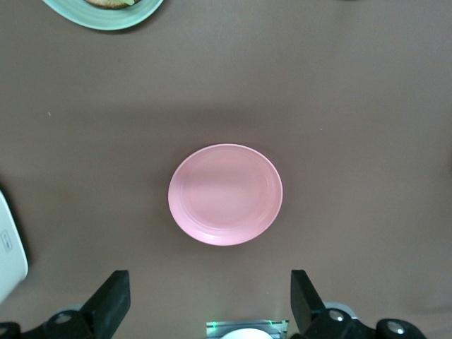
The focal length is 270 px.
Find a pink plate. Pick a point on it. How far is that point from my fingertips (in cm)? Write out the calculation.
Where the fingertips would meet: pixel (211, 276), depth ≈ 16.4 cm
Pink plate: pixel (224, 194), depth ≈ 49.9 cm
Forward = object depth - fingertip depth = 49.9 - 16.4 = 33.5 cm
Right of the fingertips ≈ 0.4 cm
Down from the fingertips ≈ -2.2 cm
Straight-line distance = sqrt(forward^2 + right^2 + down^2) = sqrt(33.5^2 + 0.4^2 + (-2.2)^2) = 33.6 cm
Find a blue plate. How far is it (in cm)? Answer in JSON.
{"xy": [85, 14], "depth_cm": 36.0}
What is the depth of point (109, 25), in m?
0.36
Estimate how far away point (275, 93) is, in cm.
43.5
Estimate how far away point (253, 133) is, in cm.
45.9
